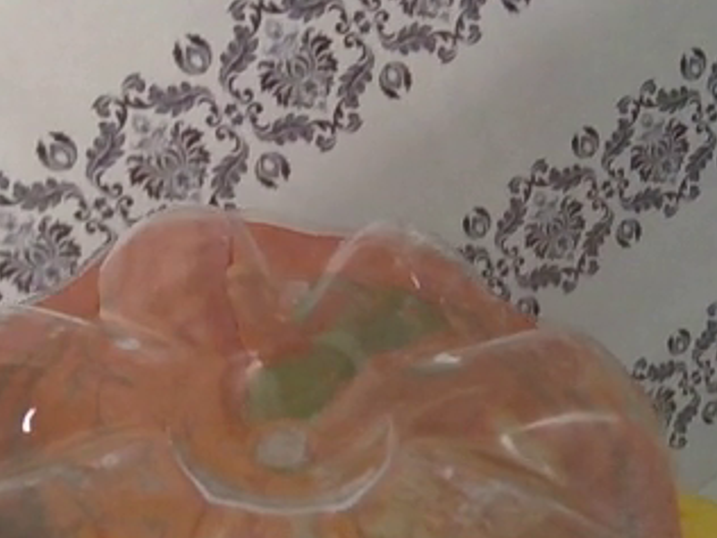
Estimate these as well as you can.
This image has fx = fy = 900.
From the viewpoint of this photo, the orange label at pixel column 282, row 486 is 2.8 in away.
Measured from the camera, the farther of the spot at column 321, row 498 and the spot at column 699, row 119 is the spot at column 699, row 119.
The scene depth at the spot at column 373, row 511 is 2.7 in.
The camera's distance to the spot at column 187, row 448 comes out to 2.9 in.
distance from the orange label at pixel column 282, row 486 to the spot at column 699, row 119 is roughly 15.3 in
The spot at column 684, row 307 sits 18.1 in from the camera.
